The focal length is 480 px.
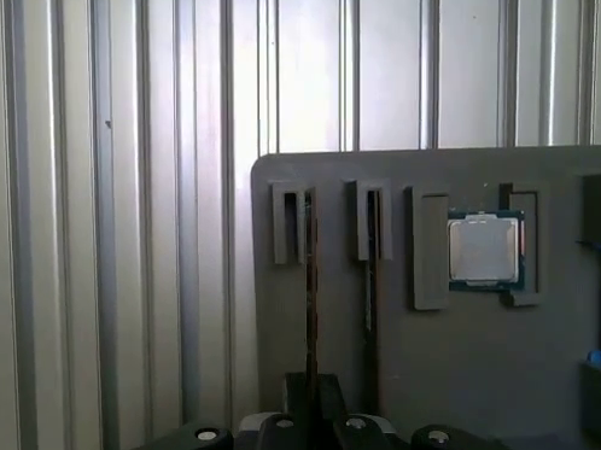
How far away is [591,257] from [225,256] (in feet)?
0.585

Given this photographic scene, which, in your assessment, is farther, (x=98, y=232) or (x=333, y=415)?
(x=98, y=232)

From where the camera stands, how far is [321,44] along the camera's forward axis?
23.1 cm

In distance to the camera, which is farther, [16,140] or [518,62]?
[518,62]

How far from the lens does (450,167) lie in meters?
0.230

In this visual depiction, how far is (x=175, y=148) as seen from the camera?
8.90 inches

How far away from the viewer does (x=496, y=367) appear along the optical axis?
23.4 cm

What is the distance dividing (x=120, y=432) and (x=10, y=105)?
167 millimetres

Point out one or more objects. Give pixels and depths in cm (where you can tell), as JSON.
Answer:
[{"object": "processor chip", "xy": [485, 247], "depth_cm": 22.3}, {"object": "ram", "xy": [310, 296]}, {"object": "holder plate", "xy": [432, 355], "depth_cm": 23.1}]

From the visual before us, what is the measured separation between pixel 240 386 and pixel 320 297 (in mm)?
60

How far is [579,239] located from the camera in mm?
236

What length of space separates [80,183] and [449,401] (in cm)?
20.7

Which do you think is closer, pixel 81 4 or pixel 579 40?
pixel 81 4

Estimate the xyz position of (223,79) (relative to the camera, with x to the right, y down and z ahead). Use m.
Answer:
(-0.037, -0.069, 0.227)

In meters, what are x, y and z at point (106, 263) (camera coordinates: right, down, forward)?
(-0.094, 0.019, 0.225)

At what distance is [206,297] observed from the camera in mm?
229

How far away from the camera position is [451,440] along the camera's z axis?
0.104 meters

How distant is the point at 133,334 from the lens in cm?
22.6
